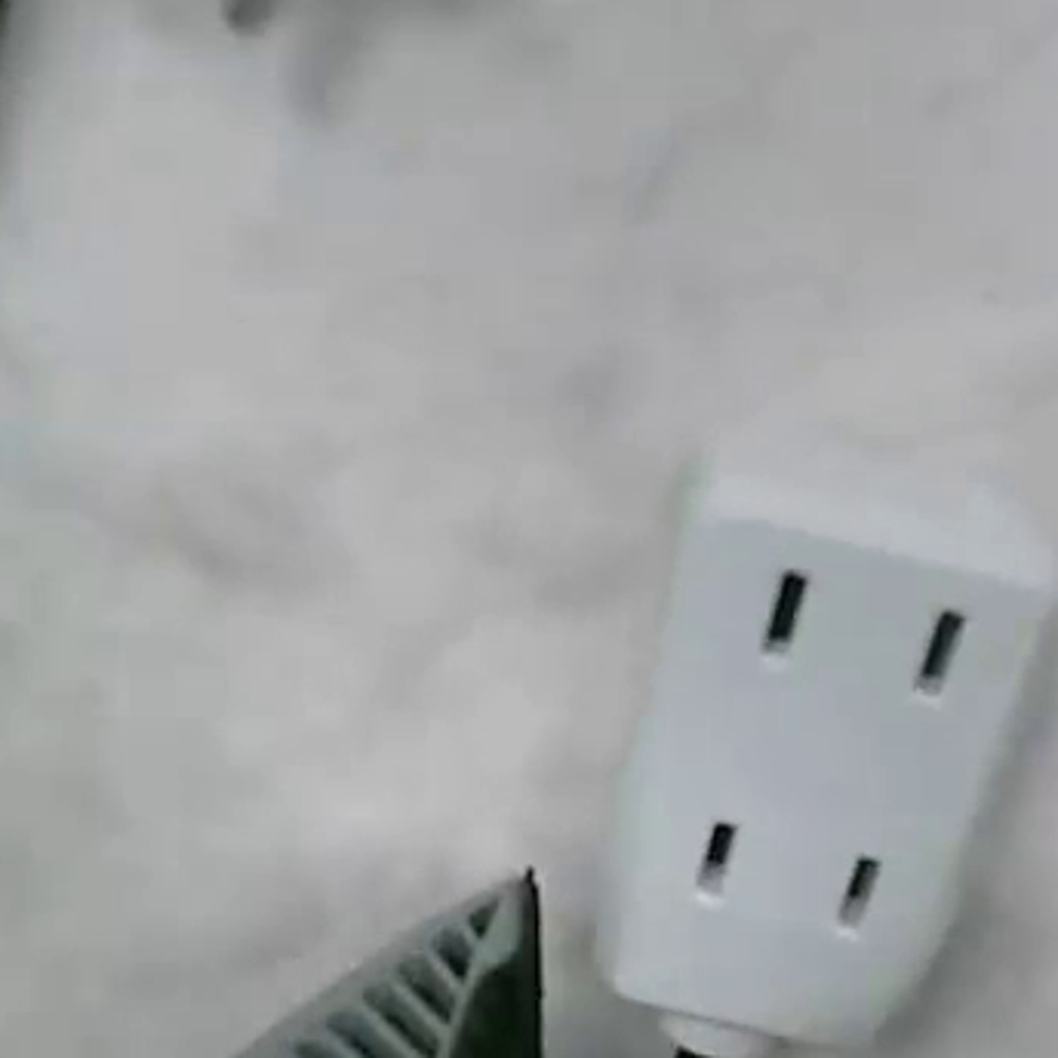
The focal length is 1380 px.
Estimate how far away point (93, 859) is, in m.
0.144
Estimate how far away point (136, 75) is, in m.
0.117
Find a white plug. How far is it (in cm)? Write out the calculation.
Pixel: (850, 638)
Edges: (642, 726), (983, 808)
Apparent span = √((983 - 642)² + (808 - 726)²) = 351 px
True span ≈ 3.1 cm
Depth = focal length · true span / apparent span = 1380 · 3.1 / 351 = 12.2 cm
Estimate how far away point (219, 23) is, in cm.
11.5
